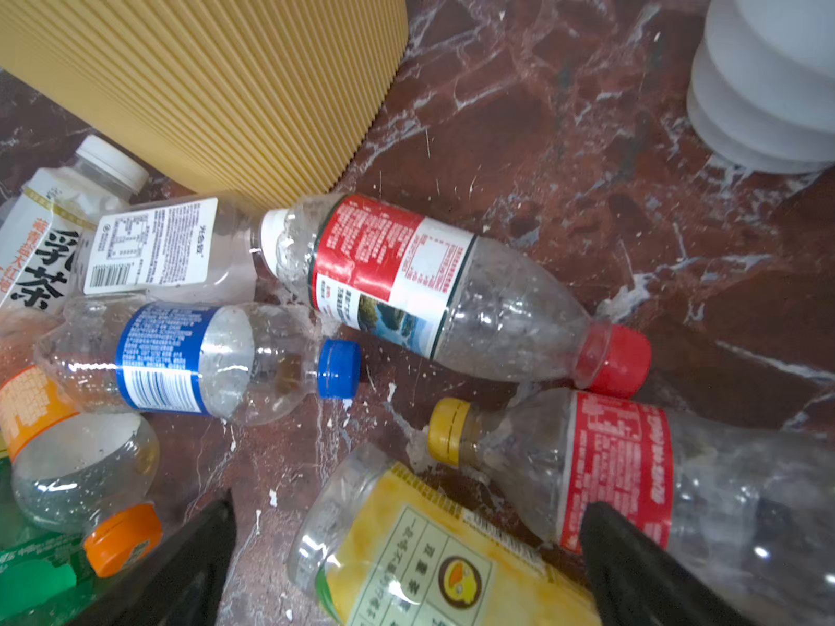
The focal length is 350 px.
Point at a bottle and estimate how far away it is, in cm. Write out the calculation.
Pixel: (233, 361)
Edges: (35, 349), (359, 371)
Span in pixels = sqrt((359 - 35)**2 + (371 - 349)**2) = 325 px
Real span ~ 16.4 cm
Distance = focal length * real span / span in pixels = 350 * 16.4 / 325 = 17.7 cm
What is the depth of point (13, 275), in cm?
22.8
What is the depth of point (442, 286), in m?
0.15
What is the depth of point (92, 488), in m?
0.18
